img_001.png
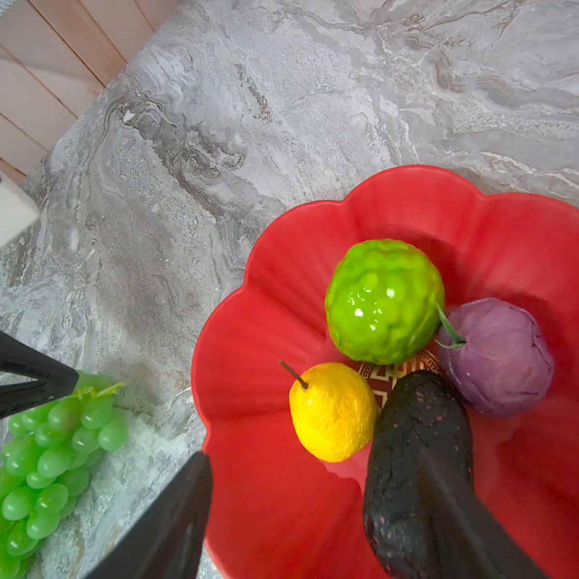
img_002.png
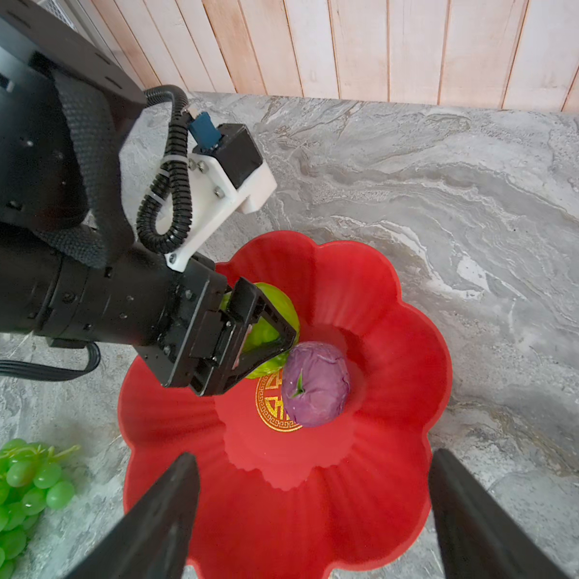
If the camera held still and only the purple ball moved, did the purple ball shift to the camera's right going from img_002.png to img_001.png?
Yes
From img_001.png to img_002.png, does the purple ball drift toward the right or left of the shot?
Left
